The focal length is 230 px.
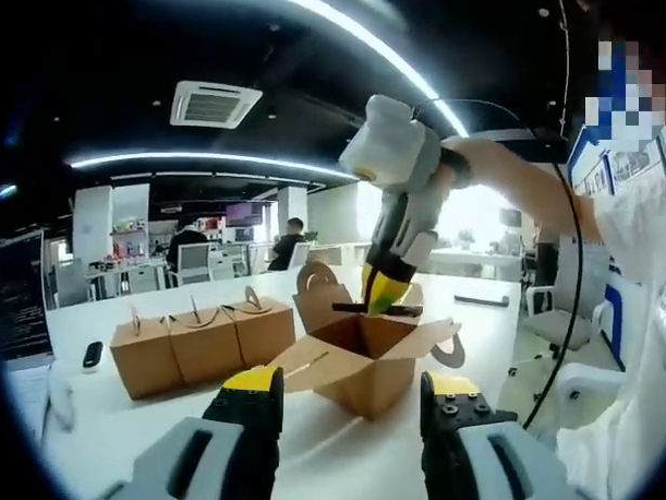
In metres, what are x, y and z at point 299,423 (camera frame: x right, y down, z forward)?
(-0.039, 0.182, 0.193)

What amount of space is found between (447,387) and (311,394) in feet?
0.72

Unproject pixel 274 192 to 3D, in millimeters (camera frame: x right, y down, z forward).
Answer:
(-1556, -1519, 5826)

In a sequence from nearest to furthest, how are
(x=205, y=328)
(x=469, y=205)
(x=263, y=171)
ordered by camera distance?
(x=205, y=328), (x=469, y=205), (x=263, y=171)

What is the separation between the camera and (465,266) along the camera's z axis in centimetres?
223.0

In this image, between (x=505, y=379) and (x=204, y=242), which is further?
(x=204, y=242)

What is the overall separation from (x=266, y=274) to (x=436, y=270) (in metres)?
2.02

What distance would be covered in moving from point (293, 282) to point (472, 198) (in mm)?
4304

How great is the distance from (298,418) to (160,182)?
603.4 centimetres

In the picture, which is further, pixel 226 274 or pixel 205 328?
pixel 226 274

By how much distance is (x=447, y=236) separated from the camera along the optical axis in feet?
13.79

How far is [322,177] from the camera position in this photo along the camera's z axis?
18.245 feet

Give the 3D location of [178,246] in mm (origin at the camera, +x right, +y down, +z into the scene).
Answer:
(-1774, -76, 2207)

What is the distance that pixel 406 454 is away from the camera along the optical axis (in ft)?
0.45

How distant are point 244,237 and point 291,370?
3.62m

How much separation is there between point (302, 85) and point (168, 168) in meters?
3.49

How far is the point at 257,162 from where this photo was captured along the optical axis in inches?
176.09

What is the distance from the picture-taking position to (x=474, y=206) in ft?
12.71

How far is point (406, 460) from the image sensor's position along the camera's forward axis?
0.13 m

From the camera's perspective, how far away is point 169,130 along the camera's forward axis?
94.93 inches

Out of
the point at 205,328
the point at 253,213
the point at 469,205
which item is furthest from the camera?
the point at 469,205

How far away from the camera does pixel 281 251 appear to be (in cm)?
281.4

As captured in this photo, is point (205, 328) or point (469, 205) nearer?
point (205, 328)
